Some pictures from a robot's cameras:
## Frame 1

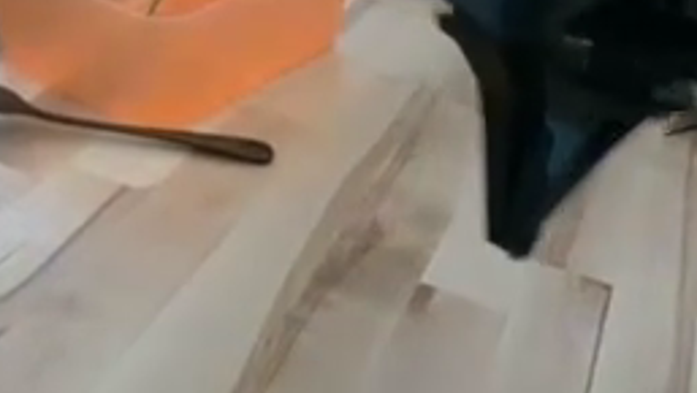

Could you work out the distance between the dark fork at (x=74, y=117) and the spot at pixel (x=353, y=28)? 20.2 centimetres
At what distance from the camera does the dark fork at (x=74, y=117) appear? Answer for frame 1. 47.3 centimetres
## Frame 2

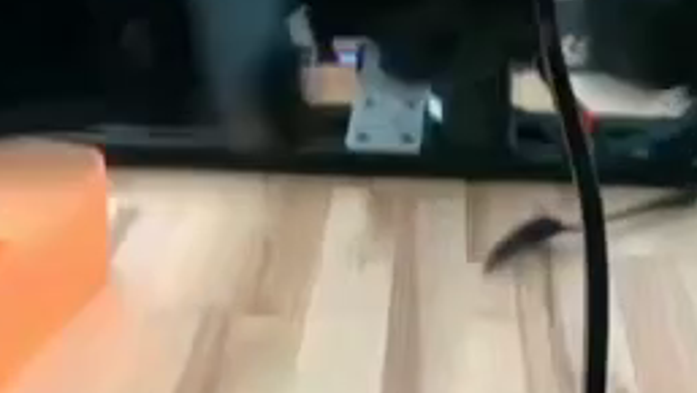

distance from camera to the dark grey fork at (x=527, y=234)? 53.6 centimetres
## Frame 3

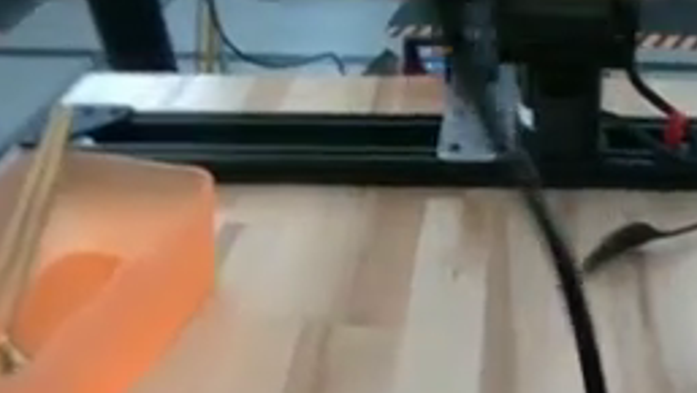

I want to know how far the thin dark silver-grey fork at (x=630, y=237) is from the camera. 52.6 centimetres
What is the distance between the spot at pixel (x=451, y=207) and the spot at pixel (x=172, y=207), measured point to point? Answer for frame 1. 13.5 centimetres
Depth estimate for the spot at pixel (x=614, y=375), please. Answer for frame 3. 43.7 centimetres
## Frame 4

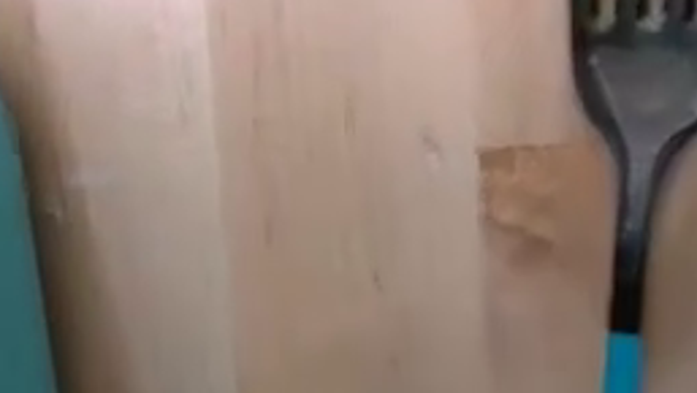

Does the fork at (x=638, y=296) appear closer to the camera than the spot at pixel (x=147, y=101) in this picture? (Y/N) Y
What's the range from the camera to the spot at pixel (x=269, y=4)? 13.8 centimetres
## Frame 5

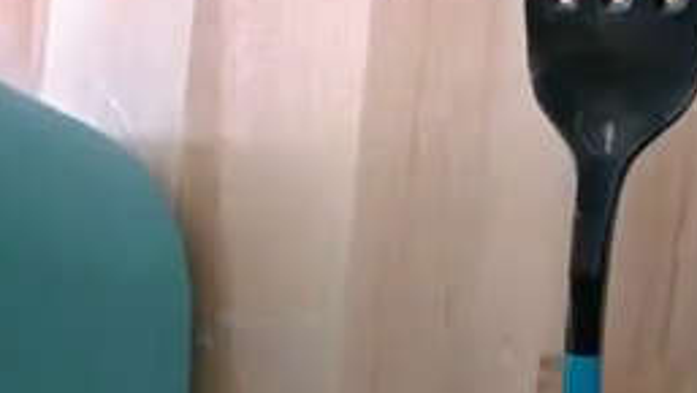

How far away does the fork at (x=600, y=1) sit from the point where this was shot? 10.3 centimetres
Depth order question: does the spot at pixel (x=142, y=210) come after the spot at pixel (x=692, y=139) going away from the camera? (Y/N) Y
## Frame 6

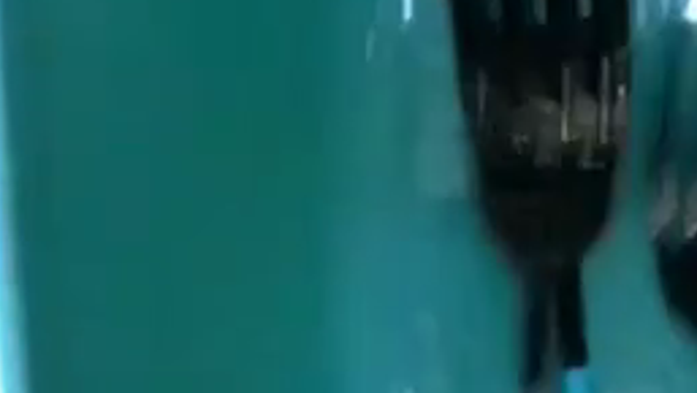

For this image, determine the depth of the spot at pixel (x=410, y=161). 14.5 centimetres
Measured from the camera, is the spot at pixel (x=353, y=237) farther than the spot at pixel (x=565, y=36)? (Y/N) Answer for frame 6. Y
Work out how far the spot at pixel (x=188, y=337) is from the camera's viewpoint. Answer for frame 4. 14.6 centimetres
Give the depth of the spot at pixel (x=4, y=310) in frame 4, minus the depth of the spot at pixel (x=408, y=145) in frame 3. -49.3 centimetres
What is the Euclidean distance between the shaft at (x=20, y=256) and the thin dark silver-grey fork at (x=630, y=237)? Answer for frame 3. 35.0 centimetres
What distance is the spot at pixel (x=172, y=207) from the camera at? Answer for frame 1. 42.3 centimetres
